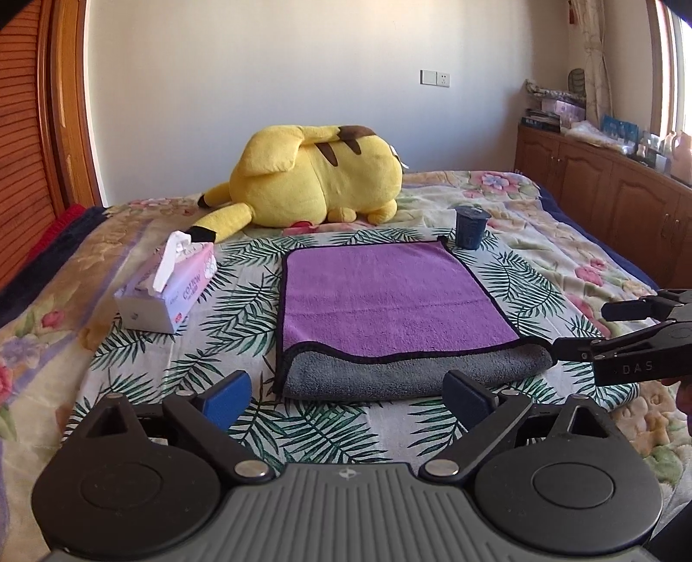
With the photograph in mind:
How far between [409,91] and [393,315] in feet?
5.111

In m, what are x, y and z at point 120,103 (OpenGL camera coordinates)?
(-1.244, 1.065, -1.165)

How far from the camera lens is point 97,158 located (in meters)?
1.287

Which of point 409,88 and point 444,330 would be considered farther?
point 409,88

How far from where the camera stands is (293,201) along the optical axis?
0.636 meters

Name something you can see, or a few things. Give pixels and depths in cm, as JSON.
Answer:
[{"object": "big yellow plush toy", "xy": [315, 177], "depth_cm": 64.7}, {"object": "bed", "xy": [562, 225], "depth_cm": 75.4}, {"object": "small dark blue cup", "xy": [470, 227], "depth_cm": 53.8}, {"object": "wooden cabinet", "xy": [605, 173], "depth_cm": 102.7}, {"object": "towel", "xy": [389, 303], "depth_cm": 41.2}]

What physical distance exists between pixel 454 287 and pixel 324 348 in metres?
0.233

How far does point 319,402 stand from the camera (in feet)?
0.949

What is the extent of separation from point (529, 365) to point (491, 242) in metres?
0.364

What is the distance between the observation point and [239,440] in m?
0.246

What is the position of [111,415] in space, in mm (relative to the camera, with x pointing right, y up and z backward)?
(-73, -35, -74)

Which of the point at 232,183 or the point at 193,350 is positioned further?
the point at 232,183

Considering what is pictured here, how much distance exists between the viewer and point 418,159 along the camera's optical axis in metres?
1.662

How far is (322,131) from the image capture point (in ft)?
2.078

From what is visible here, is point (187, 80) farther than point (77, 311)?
Yes

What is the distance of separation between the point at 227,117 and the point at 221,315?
4.759ft

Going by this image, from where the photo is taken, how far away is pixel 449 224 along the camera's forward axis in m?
0.709

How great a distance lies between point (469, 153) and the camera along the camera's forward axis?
166.4 cm
